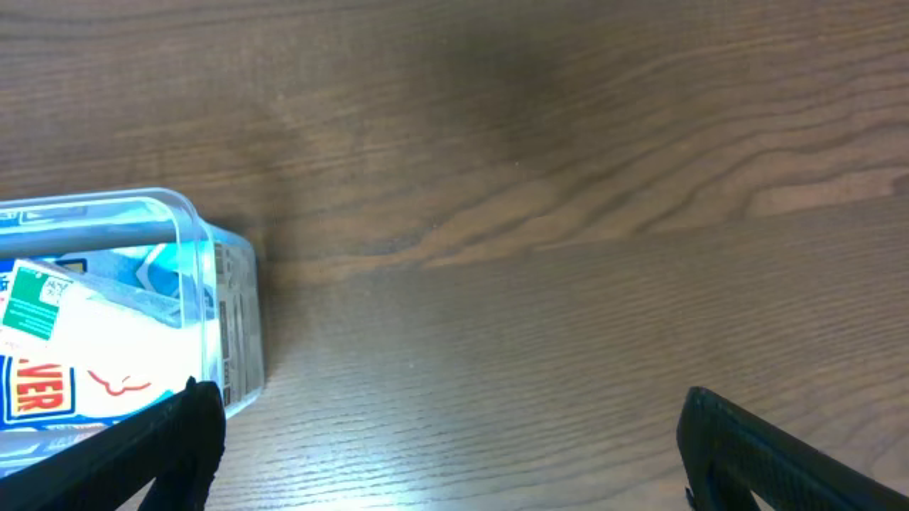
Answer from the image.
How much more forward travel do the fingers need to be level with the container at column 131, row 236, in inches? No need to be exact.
approx. 7 inches
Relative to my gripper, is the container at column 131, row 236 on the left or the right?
left
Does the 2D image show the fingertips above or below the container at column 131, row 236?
below
